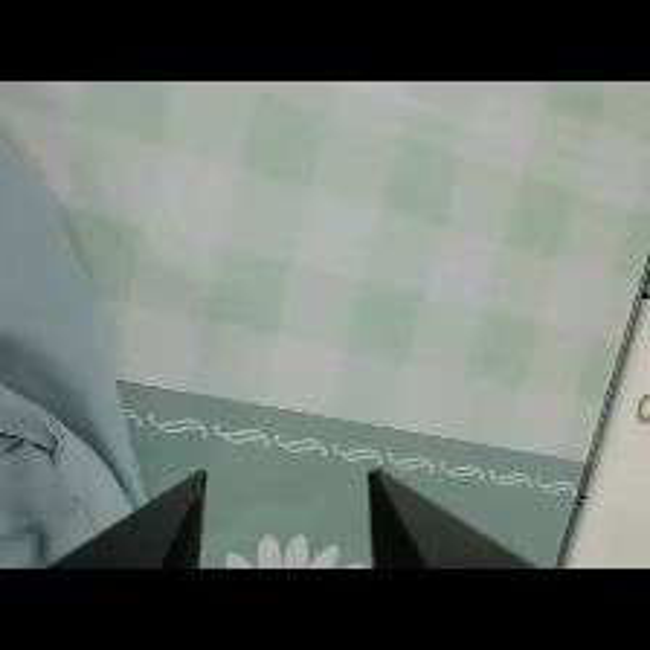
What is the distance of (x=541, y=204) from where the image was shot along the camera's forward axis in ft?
1.33

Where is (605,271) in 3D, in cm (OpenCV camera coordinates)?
(20.8, -5.8, 42.9)

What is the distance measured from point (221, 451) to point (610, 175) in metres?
0.29

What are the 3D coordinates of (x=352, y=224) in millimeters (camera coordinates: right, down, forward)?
(40, -77, 376)

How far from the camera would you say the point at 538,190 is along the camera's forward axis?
1.324ft

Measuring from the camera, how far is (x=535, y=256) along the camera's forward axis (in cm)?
41.2

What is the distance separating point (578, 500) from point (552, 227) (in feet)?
0.63

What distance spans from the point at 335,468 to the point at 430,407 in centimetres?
7.1

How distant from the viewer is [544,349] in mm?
428

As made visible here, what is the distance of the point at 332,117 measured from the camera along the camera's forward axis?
36.0 centimetres

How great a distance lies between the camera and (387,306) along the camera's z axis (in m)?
0.39

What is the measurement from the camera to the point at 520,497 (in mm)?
447

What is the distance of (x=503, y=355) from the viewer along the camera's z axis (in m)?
0.42

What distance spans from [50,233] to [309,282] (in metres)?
0.14

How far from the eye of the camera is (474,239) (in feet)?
1.31

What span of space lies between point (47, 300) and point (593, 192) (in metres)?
0.33

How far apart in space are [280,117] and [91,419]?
190mm

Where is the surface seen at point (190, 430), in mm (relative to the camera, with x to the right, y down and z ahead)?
(-52, 39, 374)
